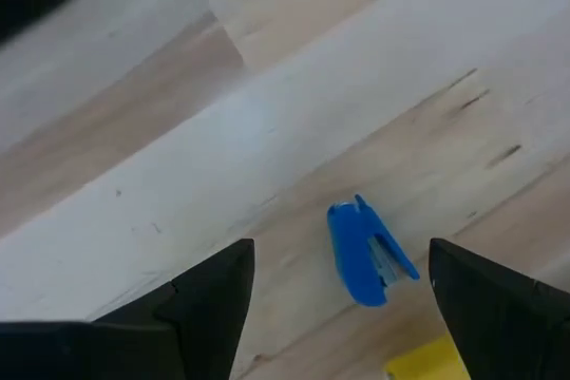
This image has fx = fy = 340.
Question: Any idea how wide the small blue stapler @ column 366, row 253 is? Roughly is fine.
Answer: ~23 mm.

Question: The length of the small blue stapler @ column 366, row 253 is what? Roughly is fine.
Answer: ~38 mm.

